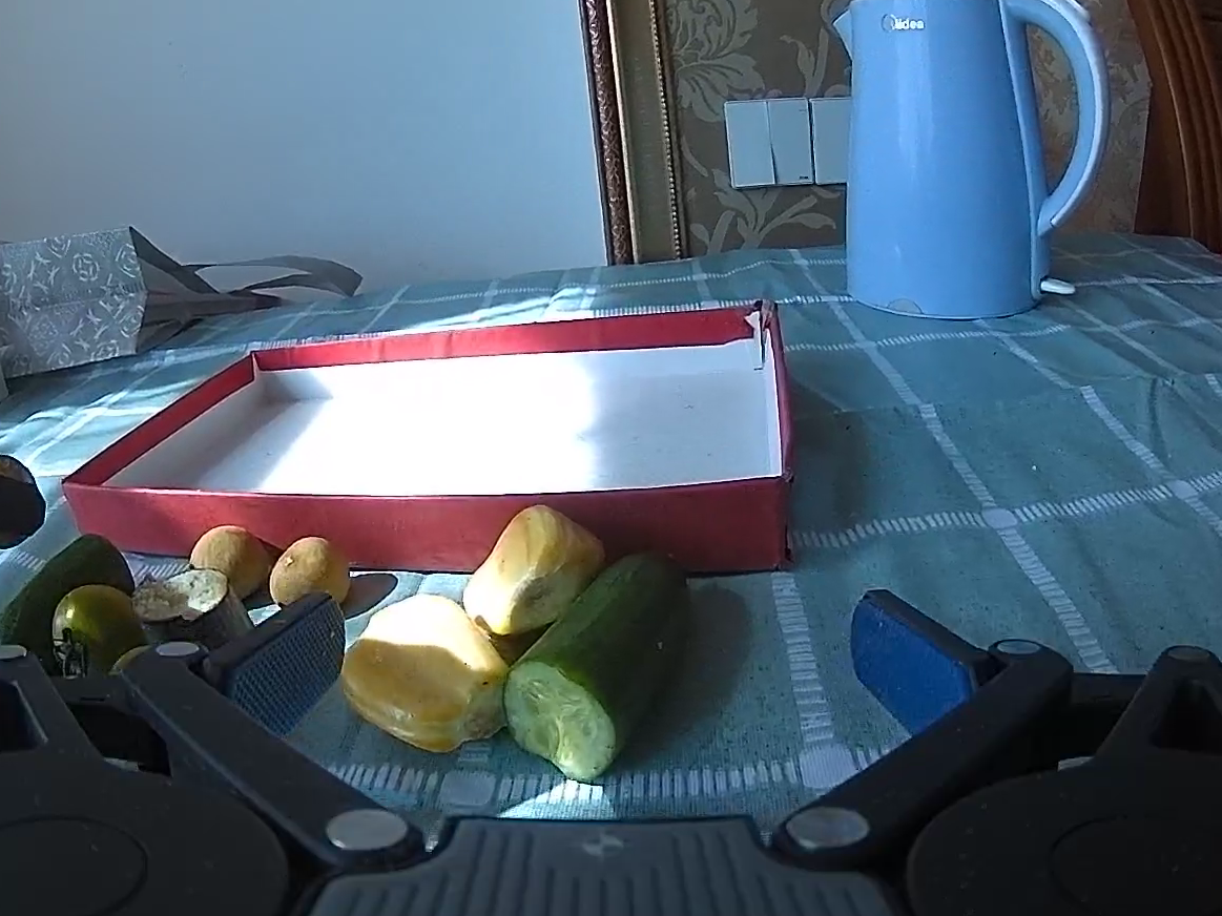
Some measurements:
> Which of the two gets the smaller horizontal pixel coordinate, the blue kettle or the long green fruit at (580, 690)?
The long green fruit
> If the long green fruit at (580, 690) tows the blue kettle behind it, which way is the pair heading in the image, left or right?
Left
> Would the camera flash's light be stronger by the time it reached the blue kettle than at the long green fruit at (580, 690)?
No
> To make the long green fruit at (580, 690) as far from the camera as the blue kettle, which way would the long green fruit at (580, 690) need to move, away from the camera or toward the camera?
Away from the camera
